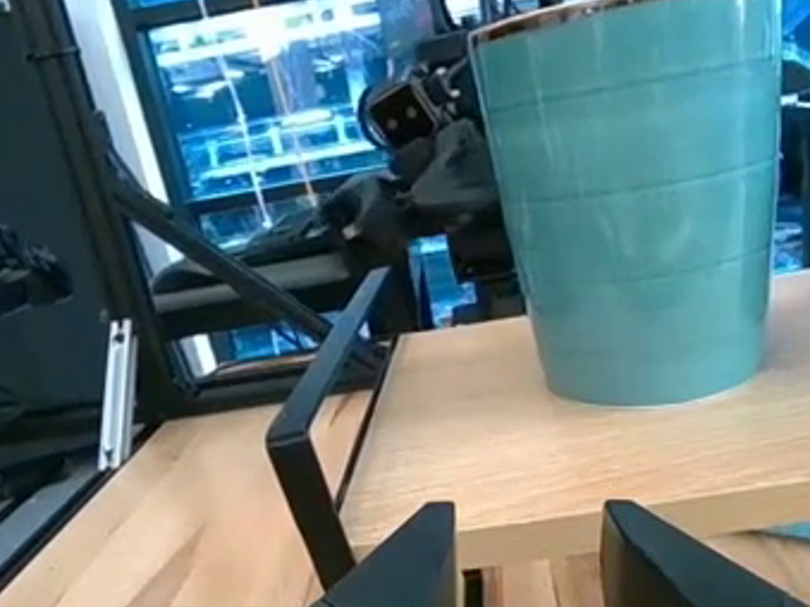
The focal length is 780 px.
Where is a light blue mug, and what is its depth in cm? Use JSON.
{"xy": [627, 80], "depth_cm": 20.4}
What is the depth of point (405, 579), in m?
0.079
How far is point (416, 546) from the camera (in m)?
0.089
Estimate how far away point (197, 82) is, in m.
3.369
